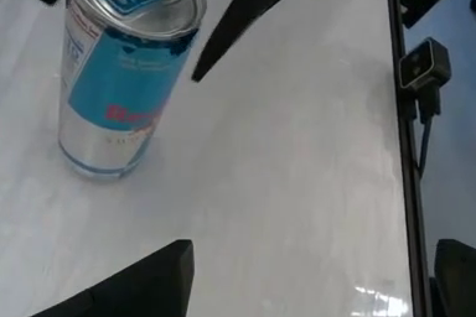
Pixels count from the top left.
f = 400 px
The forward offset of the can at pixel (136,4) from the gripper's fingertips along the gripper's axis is 2.7 inches.
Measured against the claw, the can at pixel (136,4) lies left.
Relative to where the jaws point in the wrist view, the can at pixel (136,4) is 2.7 inches up.
